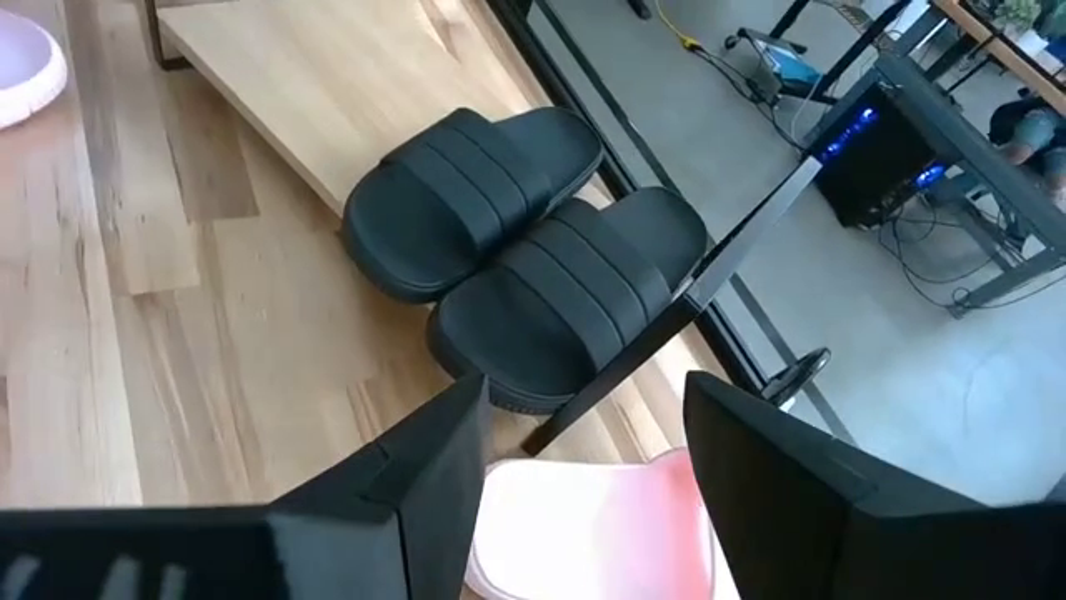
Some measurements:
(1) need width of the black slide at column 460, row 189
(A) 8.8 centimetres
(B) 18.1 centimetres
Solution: (A)
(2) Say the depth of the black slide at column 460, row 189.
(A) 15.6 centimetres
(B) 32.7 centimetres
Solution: (B)
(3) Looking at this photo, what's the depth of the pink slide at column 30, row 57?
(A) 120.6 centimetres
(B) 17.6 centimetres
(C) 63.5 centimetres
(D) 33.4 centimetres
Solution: (D)
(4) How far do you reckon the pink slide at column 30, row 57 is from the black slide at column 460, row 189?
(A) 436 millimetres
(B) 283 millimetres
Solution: (B)
